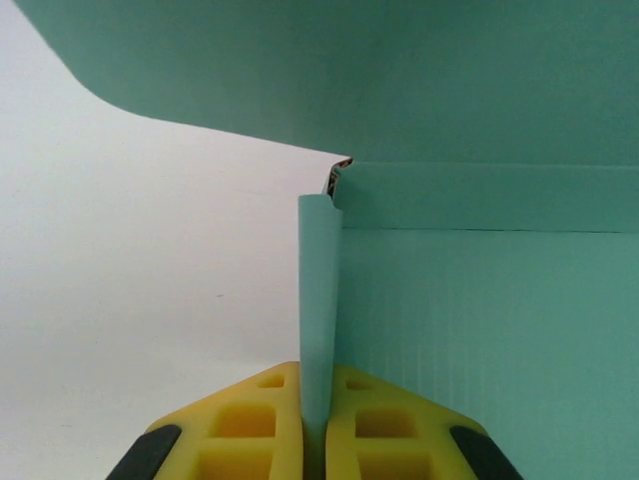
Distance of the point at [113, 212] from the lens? Approximately 264 mm.
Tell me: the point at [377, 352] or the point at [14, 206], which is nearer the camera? the point at [377, 352]
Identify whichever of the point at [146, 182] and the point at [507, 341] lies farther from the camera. The point at [146, 182] is the farther one.
